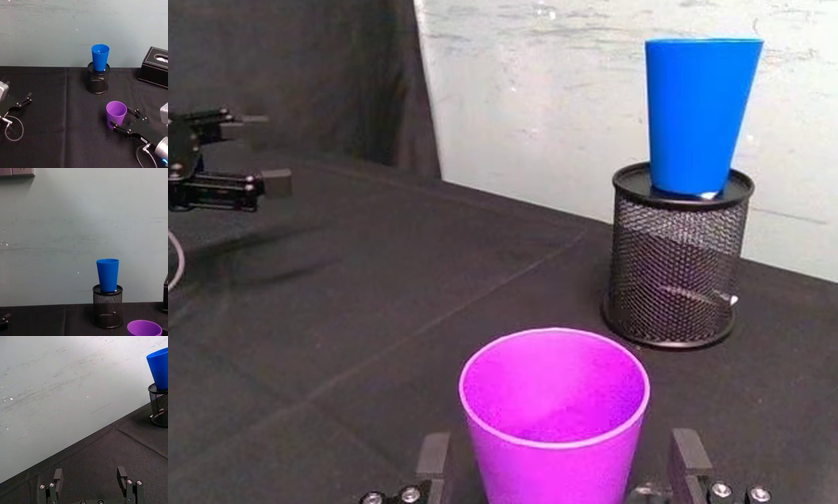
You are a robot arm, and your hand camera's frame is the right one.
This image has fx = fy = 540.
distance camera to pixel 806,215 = 65.1 cm.
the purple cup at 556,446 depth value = 14.9 cm.
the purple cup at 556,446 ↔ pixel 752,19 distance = 64.1 cm.
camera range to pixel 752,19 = 62.5 cm.
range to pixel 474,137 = 103.0 cm.
